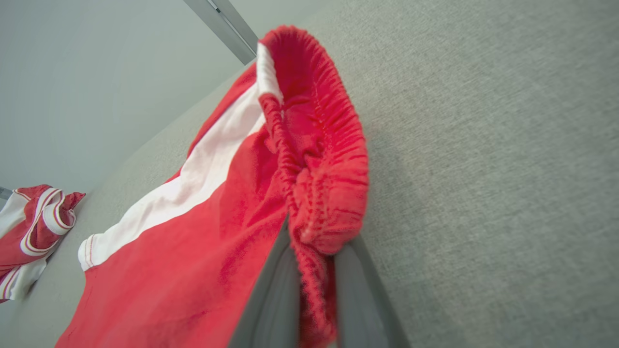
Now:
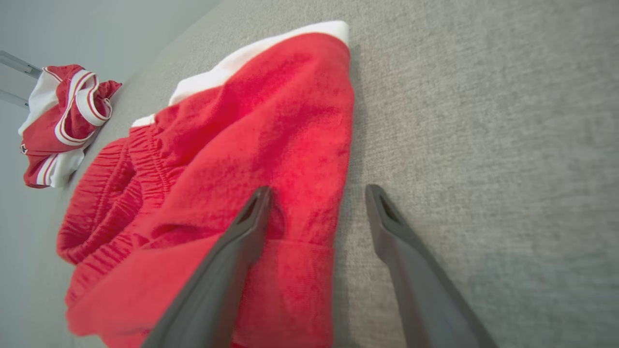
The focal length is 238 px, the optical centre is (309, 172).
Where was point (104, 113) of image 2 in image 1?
[68, 222]
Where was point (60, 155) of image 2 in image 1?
[22, 267]
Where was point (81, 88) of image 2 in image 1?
[48, 203]
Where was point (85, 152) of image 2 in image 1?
[47, 261]
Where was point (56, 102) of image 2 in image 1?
[23, 218]
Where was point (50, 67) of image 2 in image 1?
[20, 189]
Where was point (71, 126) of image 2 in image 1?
[37, 238]
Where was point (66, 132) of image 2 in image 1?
[32, 244]
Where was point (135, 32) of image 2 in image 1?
[100, 147]
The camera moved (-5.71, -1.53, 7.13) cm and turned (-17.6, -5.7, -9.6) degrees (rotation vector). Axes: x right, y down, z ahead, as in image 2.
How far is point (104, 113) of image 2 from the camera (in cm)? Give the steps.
Same point in image 1: (68, 222)
Lens distortion: too large to triangulate
Depth ≈ 32.8 cm
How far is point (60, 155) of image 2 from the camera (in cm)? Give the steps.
Same point in image 1: (22, 267)
Lens distortion: too large to triangulate
Depth ≈ 32.6 cm
